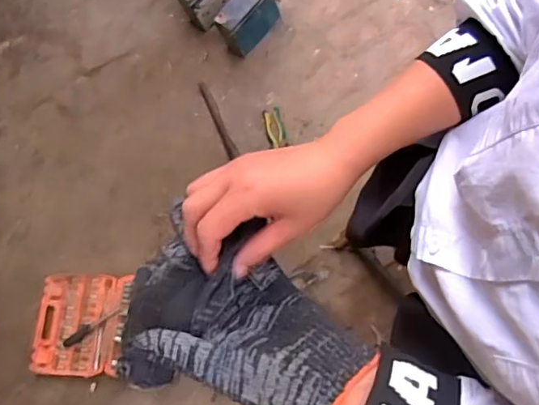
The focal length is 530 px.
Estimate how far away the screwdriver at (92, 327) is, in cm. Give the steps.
Opposite edges: (62, 346), (122, 310)
Actual size parallel to the image plane ≈ 17.9 cm
Size in pixels = sqrt((122 - 62)^2 + (346 - 310)^2) = 70 px
Distance from the camera = focal length * actual size / size in pixels = 530 * 17.9 / 70 = 135.5 cm
